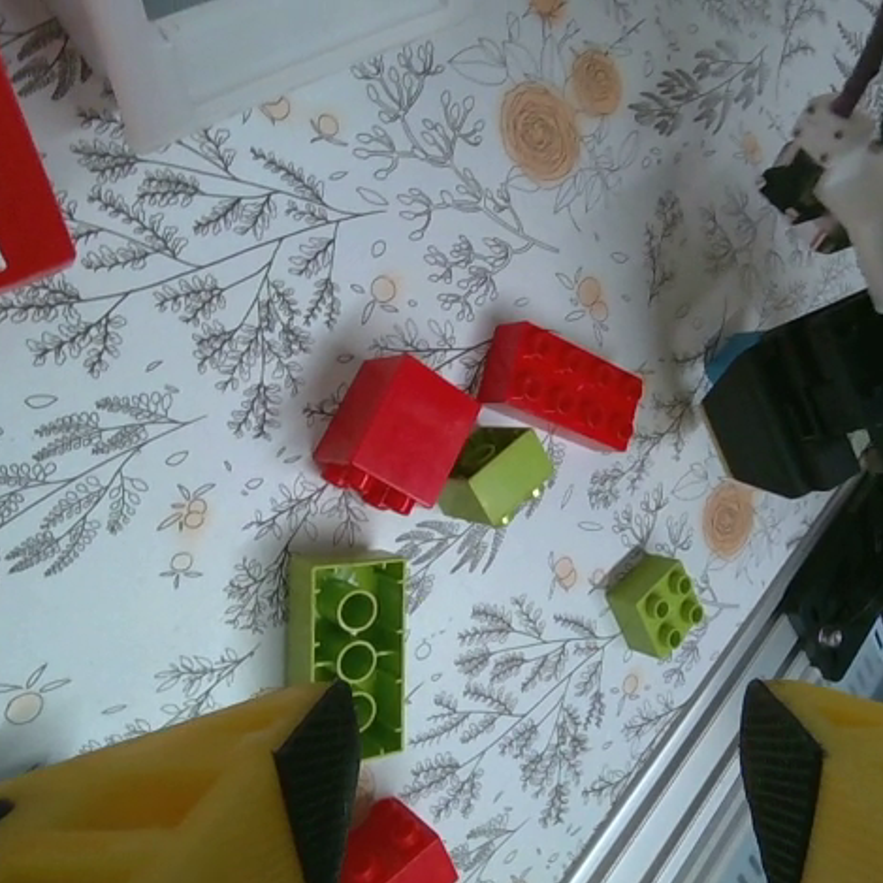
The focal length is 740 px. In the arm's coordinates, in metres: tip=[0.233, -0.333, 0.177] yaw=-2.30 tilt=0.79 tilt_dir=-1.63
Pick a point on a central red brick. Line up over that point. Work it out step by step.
Central red brick: pixel (560, 383)
Where the gripper would land: (218, 568)
Gap right in the picture ≈ 0.117 m
Gap up in the picture ≈ 0.059 m
Picture right, in the arm's axes = (cos(yaw), sin(yaw)) = (cos(-2.30), sin(-2.30)) = (-0.666, -0.746)
Picture up, in the arm's axes = (-sin(yaw), cos(yaw)) = (0.746, -0.666)
Move = gap right · picture right + gap up · picture up = 0.117 · (-0.666, -0.746) + 0.059 · (0.746, -0.666) = (-0.034, -0.127) m
New position = tip + move = (0.233, -0.333) + (-0.034, -0.127) = (0.199, -0.460) m
Distance to move = √((-0.034)² + (-0.127)²) = 0.131 m
Lined up before moving (within 0.02 m)? 0.131 ≥ 0.02, so no
